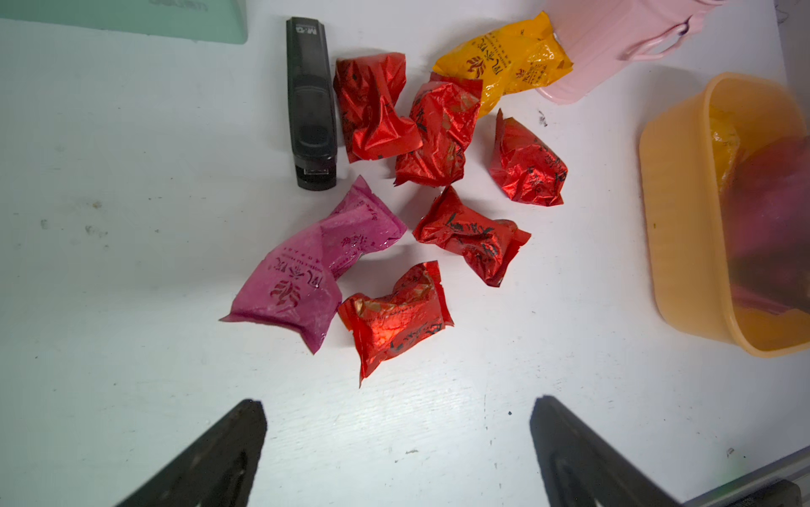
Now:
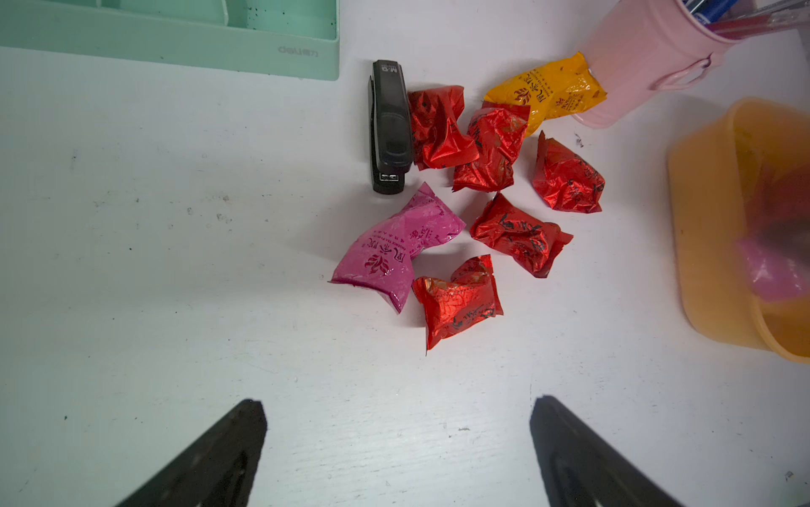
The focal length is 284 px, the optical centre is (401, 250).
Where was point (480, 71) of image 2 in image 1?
[429, 32]
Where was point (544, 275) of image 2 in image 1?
[497, 284]
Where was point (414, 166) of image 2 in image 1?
[344, 156]
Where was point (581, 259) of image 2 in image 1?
[541, 255]
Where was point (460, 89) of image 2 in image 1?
[399, 57]
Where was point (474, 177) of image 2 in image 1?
[419, 168]
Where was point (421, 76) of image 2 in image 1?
[356, 39]
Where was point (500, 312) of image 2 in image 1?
[450, 323]
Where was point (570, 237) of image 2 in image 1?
[527, 236]
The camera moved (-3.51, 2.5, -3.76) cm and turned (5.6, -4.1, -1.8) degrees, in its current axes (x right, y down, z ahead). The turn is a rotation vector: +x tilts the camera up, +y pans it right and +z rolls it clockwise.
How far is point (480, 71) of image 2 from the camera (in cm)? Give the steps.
Match in image 1: (429, 32)
Lens distortion: small, but non-square pixels can throw off triangulation
Depth ≈ 30.6 cm
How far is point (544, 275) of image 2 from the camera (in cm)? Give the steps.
Match in image 1: (497, 284)
Lens distortion: small
With the camera's turn undone = (497, 284) rotated by (-5.6, 4.1, 1.8) degrees = (521, 317)
Shift in y = 317 - 275 = 42 px
Pixels from centre = 317 - 250 = 67 px
Depth = (focal length * move down - pixels from centre * move ahead) / shift = (284 * 2.5 - 67 * (-3.76)) / 42 = (710 - (-251.92)) / 42 = 961.92 / 42 = 22.9 cm
